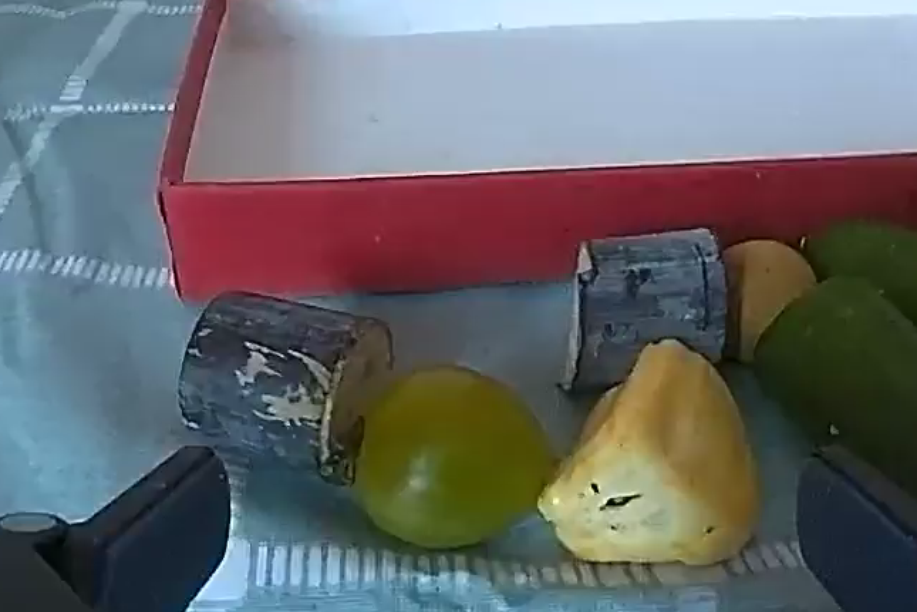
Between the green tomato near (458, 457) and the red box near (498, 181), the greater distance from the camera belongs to the red box.
